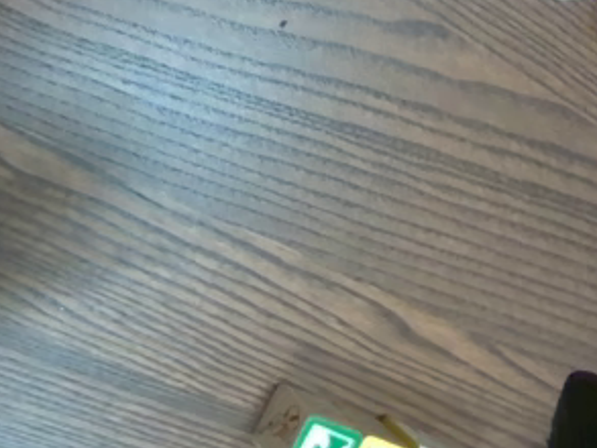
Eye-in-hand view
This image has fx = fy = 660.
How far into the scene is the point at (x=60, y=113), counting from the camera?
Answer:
Seen from the camera, the point at (x=60, y=113) lies at a depth of 9.4 in.
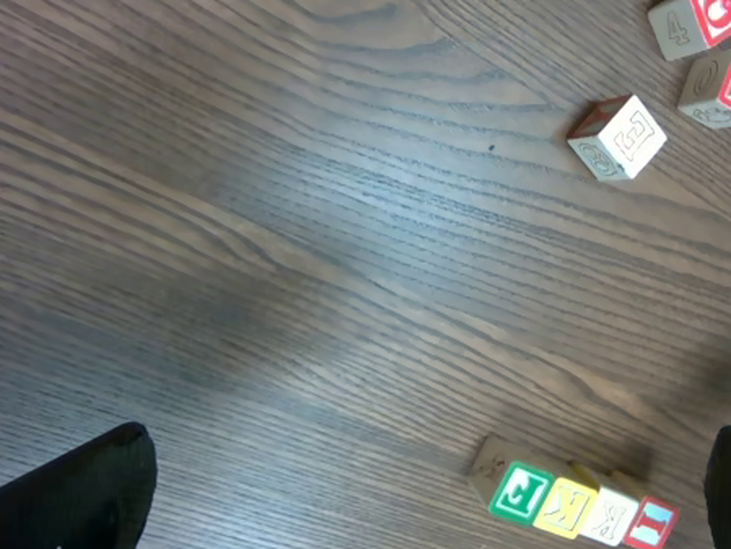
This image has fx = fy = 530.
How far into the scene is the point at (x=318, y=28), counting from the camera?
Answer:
Seen from the camera, the point at (x=318, y=28) lies at a depth of 9.5 in.
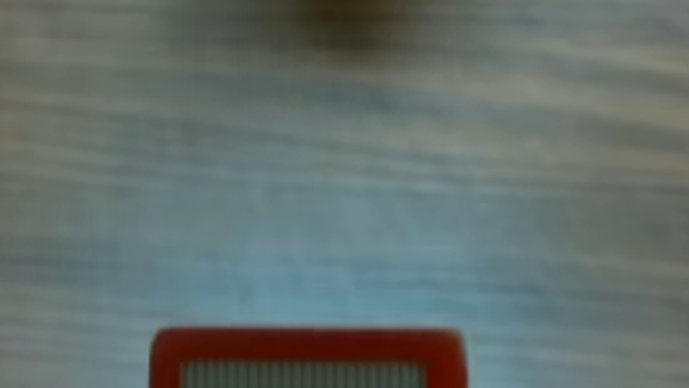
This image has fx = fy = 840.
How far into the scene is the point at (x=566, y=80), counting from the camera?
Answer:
Seen from the camera, the point at (x=566, y=80) lies at a depth of 5.6 in.
